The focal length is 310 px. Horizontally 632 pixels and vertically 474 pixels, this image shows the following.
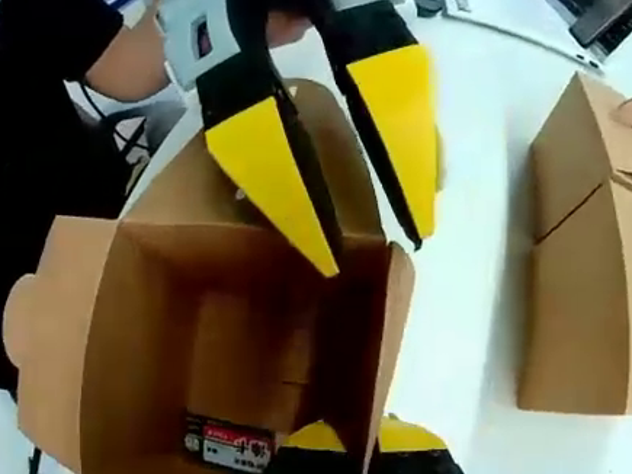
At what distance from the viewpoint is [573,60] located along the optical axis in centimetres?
26.1

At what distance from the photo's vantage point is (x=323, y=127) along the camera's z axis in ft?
0.35

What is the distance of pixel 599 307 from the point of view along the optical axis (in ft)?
0.26

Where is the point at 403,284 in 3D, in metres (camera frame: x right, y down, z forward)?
(0.024, 0.013, 0.082)

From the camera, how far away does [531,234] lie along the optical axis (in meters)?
0.16

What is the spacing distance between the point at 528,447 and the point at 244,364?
161 mm

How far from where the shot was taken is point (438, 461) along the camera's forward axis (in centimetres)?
6.0

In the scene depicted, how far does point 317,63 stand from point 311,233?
0.820ft

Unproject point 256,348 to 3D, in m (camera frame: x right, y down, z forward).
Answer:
(-0.031, 0.055, 0.145)

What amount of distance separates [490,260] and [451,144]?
91 millimetres

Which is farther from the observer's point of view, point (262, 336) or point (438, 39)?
point (438, 39)

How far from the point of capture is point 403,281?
3.22 inches

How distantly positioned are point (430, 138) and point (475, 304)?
0.12 m

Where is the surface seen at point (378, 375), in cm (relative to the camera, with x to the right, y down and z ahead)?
(1.5, 3.4, 6.8)

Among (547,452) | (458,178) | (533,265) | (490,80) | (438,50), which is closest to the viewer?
(547,452)

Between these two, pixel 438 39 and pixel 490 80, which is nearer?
pixel 490 80

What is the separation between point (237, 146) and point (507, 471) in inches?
7.45

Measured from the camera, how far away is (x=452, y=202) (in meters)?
0.18

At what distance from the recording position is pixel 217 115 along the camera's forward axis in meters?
0.07

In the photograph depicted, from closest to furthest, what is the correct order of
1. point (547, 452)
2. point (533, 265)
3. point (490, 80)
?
point (547, 452), point (533, 265), point (490, 80)

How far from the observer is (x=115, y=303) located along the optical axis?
9.6 centimetres

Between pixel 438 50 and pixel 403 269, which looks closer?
pixel 403 269

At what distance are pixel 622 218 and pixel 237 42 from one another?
0.15 m
